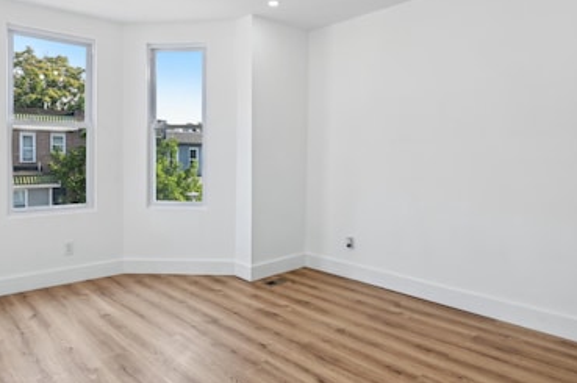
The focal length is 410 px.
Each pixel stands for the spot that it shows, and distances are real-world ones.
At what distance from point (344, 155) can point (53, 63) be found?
3.29 metres

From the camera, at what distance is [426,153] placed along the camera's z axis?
4.08m

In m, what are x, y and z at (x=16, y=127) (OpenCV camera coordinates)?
(-2.68, -0.63, 3.68)

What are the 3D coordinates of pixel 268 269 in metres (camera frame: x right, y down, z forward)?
(-0.26, 0.85, 4.65)

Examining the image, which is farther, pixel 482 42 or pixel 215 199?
pixel 215 199

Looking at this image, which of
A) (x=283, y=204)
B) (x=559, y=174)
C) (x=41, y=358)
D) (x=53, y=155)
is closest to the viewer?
(x=41, y=358)

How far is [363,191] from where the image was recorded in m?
4.58

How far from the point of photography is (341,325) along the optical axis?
135 inches

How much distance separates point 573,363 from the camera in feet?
9.94

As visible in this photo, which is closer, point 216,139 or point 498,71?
point 498,71

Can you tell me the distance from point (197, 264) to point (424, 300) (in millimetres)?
2318

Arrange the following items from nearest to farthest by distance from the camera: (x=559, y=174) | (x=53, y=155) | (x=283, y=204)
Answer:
(x=559, y=174) → (x=53, y=155) → (x=283, y=204)

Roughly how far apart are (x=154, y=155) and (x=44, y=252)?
1.50 metres

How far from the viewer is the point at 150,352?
281cm

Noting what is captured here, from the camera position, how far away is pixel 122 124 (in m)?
4.38

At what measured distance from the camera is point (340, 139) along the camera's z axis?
4738mm

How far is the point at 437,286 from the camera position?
4057mm

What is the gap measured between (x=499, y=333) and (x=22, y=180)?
14.4ft

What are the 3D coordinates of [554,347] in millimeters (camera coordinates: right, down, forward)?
(1814, 1069, 3250)

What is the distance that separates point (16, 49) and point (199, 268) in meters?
2.96

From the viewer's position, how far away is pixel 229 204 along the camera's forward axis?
459 centimetres

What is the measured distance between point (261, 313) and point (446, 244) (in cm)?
178
